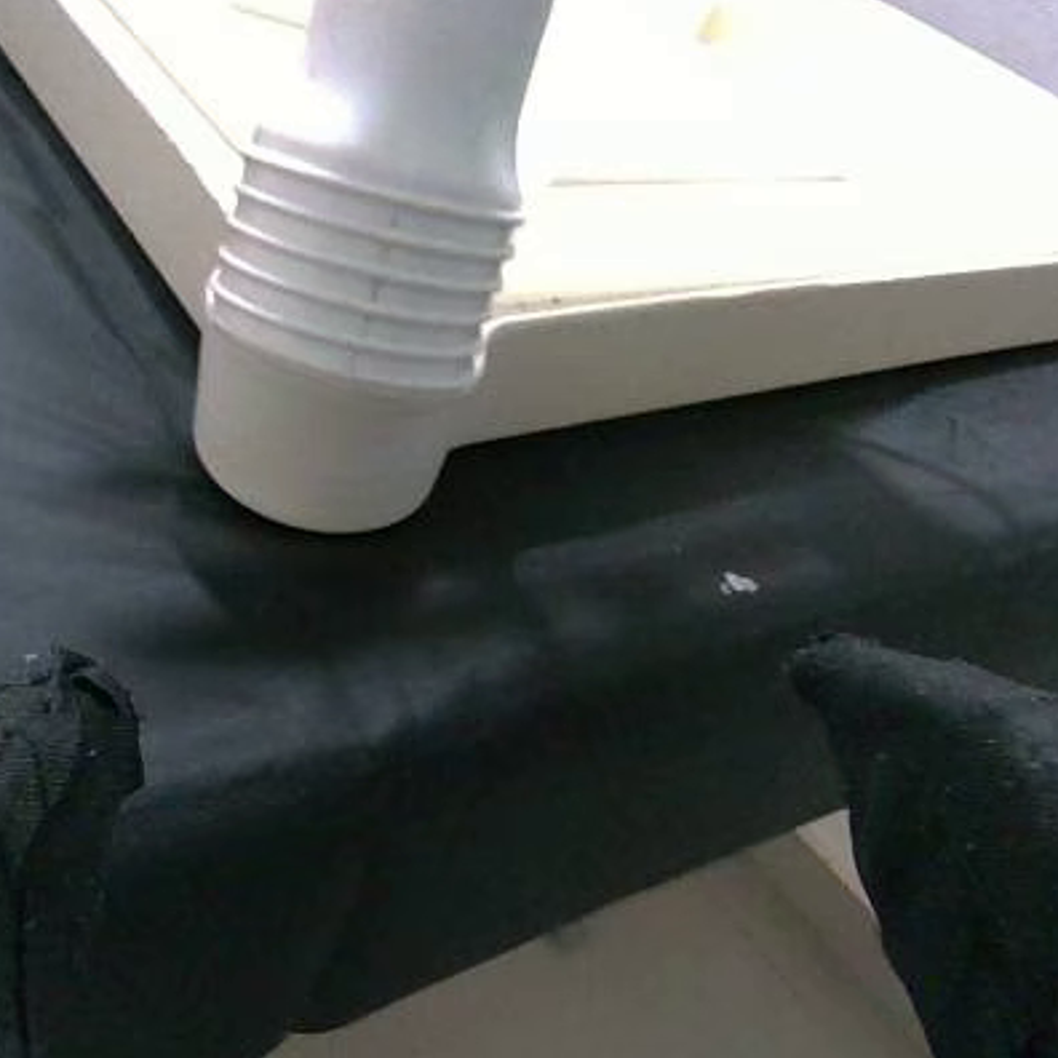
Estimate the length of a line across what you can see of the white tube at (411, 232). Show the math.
Real size ~ 4.7 cm
Endpoints: (242, 190), (506, 257)
Size in pixels = sqrt((506 - 242)**2 + (257 - 190)**2) = 272 px
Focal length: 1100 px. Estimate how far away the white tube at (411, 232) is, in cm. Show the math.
Distance = focal length * real size / size in pixels = 1100 * 4.7 / 272 = 19.0 cm
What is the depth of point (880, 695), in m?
0.093
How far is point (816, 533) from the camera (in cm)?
27.3
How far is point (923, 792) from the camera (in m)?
0.086
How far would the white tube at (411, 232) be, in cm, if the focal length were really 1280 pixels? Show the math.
Distance = focal length * real size / size in pixels = 1280 * 4.7 / 272 = 22.1 cm
